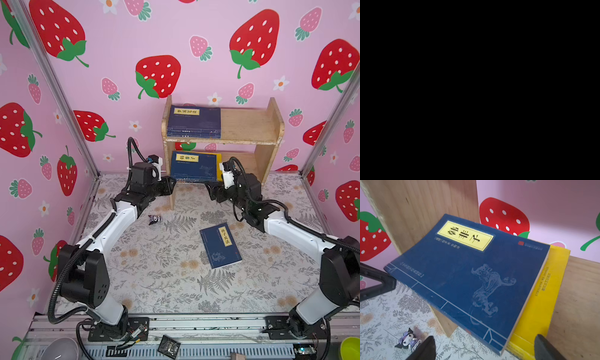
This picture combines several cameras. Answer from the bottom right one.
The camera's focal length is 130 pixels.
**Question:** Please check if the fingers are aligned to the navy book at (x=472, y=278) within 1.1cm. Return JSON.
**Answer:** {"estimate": false}

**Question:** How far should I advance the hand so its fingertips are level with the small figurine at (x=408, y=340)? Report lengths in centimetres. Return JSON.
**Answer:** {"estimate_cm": 16.5}

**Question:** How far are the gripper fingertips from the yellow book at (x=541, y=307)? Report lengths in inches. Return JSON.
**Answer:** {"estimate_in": 2.5}

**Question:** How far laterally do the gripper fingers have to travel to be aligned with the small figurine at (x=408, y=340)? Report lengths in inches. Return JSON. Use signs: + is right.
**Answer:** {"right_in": -8.0}

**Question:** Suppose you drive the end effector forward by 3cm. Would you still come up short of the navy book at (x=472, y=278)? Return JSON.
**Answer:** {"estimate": true}

